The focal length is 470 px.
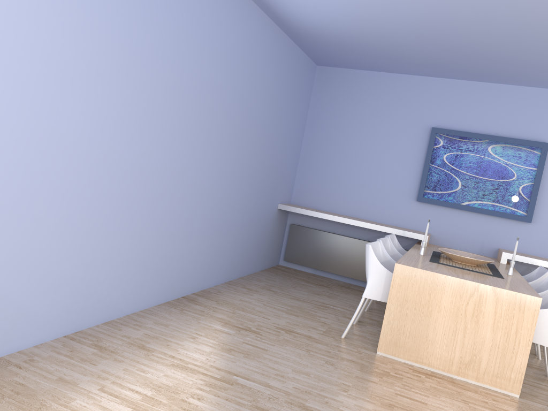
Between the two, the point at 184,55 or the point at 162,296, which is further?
the point at 162,296

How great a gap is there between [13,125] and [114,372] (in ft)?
4.53

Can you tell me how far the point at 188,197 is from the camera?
3926mm

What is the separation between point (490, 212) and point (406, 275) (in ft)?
7.93

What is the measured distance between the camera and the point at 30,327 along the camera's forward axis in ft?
8.71

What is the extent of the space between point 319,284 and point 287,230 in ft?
3.34

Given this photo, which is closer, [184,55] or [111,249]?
[111,249]

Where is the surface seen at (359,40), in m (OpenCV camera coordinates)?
(0.87, -1.68, 4.83)

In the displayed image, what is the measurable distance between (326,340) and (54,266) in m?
2.08

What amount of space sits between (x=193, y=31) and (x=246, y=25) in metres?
0.86

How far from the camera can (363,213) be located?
6027 mm

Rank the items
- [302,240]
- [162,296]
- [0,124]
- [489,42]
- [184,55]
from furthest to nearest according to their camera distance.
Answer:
[302,240]
[489,42]
[162,296]
[184,55]
[0,124]

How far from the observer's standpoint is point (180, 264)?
4.02 meters

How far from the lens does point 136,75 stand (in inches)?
120

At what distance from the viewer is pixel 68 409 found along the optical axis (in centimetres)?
215

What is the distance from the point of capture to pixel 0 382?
226 centimetres

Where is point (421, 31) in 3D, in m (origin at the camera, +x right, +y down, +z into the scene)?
(1.32, -1.55, 4.24)

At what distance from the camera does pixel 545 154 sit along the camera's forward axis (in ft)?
17.2

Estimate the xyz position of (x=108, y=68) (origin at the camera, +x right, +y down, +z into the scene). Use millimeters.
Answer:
(-980, -809, 2808)

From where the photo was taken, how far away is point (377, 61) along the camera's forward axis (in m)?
5.48

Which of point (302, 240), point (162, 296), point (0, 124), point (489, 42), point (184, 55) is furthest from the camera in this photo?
point (302, 240)

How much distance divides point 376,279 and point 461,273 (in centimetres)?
65

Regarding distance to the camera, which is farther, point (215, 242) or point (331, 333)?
point (215, 242)
